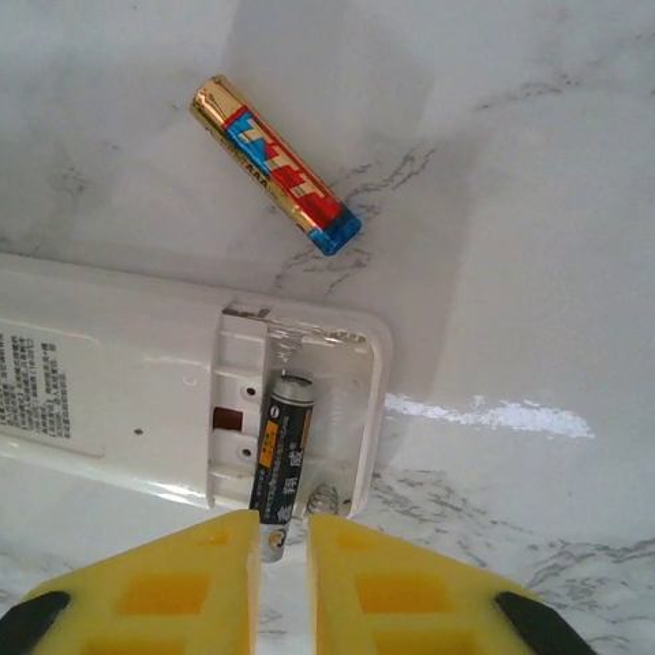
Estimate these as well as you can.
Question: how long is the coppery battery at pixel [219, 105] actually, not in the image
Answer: Roughly 42 millimetres at its longest.

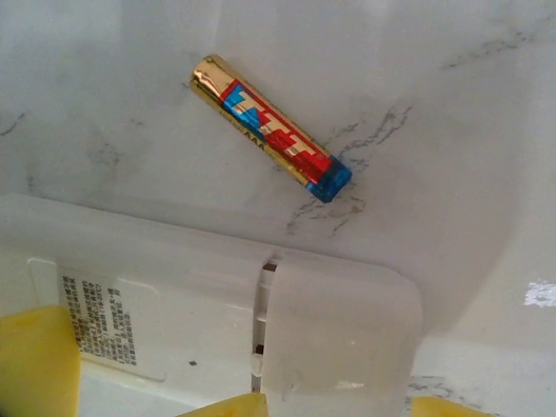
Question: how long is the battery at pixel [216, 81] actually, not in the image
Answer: Roughly 42 millimetres at its longest.

